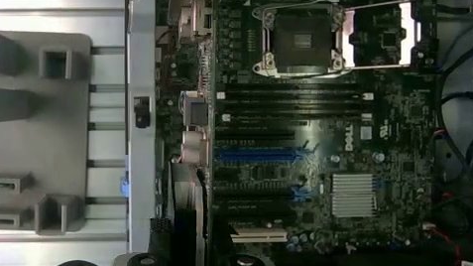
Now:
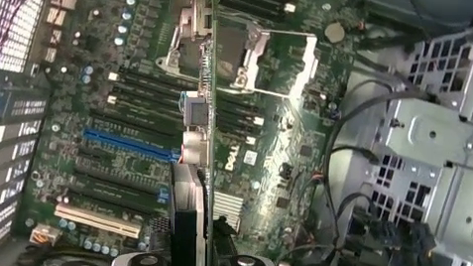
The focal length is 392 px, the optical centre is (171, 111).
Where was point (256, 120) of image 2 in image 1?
[365, 96]
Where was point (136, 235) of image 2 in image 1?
[284, 239]
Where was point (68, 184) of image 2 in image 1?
hidden
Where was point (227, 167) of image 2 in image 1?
[347, 148]
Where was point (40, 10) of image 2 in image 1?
hidden
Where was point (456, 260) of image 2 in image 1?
out of view
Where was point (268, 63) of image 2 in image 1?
[356, 38]
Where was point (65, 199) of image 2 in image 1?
hidden
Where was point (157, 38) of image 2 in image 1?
[246, 46]
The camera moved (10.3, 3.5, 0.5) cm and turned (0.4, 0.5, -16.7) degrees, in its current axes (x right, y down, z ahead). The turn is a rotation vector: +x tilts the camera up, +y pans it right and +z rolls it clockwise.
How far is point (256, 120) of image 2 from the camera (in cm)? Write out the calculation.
Same point in image 1: (365, 96)
Lens distortion: small
With the camera's turn undone = (365, 96) rotated by (-0.4, -0.5, 16.7) degrees = (357, 154)
Shift in x = 357 - 256 = 101 px
Pixels from centre = 357 - 171 = 186 px
Depth = (focal length * move right - pixels from centre * move ahead) / shift = (392 * 10.3 - 186 * 0.5) / 101 = (4037.6 - 93) / 101 = 3944.6 / 101 = 39.1 cm
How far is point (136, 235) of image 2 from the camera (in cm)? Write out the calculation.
Same point in image 1: (284, 239)
Lens distortion: small
With the camera's turn undone = (284, 239) rotated by (-0.4, -0.5, 16.7) degrees = (239, 268)
Shift in x = 239 - 136 = 103 px
Pixels from centre = 239 - 171 = 68 px
Depth = (focal length * move right - pixels from centre * move ahead) / shift = (392 * 10.3 - 68 * 0.5) / 103 = (4037.6 - 34) / 103 = 4003.6 / 103 = 38.9 cm
